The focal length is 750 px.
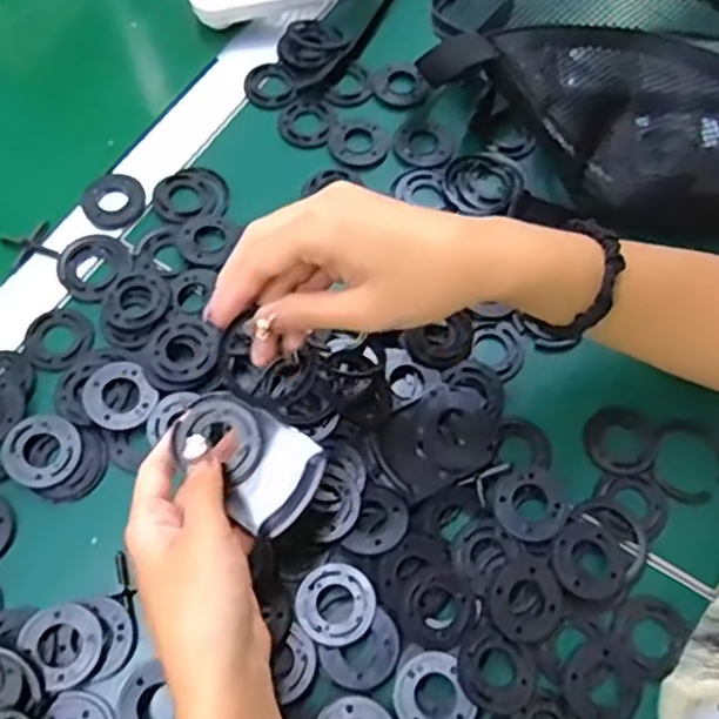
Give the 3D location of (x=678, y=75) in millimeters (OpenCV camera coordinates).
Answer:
(207, -184, 487)

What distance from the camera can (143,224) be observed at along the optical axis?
1.729 ft

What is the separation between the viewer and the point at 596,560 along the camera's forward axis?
0.435 metres

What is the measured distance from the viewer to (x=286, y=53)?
585 mm

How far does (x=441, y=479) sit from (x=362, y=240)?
7.02 inches

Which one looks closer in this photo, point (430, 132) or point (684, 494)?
point (684, 494)

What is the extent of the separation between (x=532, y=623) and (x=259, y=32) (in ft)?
1.649

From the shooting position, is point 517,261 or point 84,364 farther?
point 84,364

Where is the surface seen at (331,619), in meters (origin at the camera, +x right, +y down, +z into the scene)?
(-0.015, 0.145, 0.417)

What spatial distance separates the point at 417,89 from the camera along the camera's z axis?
0.577m

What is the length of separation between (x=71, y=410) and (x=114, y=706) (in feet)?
0.566

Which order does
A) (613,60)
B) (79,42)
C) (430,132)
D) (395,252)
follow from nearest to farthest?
(395,252)
(613,60)
(430,132)
(79,42)

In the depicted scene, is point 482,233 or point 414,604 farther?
point 414,604

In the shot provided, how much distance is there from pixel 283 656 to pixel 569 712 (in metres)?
0.158

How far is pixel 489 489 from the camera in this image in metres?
0.453

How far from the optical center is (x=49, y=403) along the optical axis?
0.464m

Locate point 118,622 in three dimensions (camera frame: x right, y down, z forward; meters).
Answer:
(-0.136, 0.148, 0.422)

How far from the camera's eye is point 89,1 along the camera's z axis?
74.4cm

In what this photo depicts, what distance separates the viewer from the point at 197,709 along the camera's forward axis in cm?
32.2

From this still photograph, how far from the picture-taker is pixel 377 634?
1.372 ft

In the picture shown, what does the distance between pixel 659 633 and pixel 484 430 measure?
151 mm

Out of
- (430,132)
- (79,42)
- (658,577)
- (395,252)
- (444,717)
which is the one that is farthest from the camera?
(79,42)

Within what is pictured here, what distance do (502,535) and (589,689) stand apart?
0.093 meters
